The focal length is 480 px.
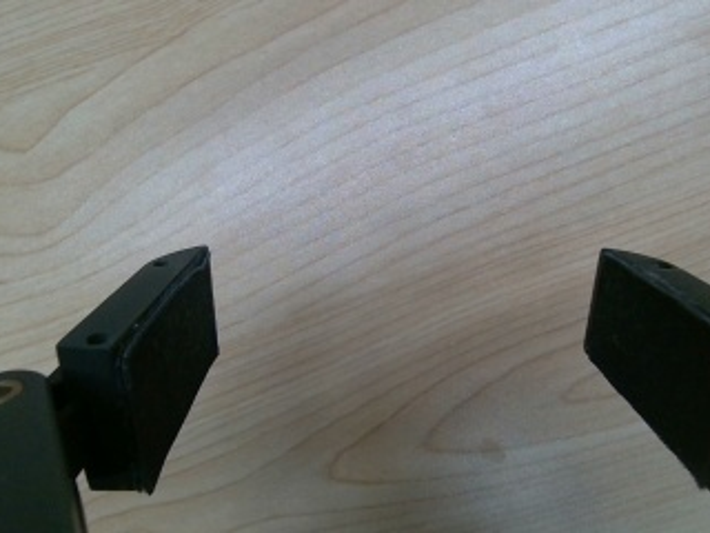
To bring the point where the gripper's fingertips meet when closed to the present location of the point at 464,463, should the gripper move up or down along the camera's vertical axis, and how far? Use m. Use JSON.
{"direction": "down", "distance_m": 0.055}

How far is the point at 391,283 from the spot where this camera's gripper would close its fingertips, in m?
0.030

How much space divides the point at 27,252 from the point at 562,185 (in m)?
0.166

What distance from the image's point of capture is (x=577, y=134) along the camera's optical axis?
136 millimetres

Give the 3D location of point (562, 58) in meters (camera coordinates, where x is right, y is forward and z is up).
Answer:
(0.059, 0.136, 0.059)

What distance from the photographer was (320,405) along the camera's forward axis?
14.4cm

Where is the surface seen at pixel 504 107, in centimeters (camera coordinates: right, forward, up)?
(4.3, 13.8, 4.6)

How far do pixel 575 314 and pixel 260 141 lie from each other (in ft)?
0.344

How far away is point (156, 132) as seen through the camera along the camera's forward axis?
5.84 inches

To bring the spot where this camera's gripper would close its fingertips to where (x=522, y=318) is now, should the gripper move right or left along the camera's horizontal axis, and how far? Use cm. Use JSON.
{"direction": "right", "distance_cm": 3.9}

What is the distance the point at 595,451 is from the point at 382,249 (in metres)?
0.083

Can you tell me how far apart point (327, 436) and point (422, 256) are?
0.061 metres

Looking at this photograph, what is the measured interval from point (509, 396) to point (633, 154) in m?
0.077

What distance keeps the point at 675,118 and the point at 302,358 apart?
0.413 feet

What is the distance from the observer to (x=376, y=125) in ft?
0.465

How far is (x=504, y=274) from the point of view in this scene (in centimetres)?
13.8

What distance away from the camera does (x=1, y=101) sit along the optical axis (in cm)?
15.4

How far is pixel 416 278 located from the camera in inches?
5.55

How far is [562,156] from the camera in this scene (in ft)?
0.448

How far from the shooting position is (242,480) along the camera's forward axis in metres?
0.146

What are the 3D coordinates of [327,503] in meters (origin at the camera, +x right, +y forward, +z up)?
(-0.008, 0.144, -0.071)

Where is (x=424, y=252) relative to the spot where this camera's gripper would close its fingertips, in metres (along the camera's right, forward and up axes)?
(0.011, 0.029, 0.006)
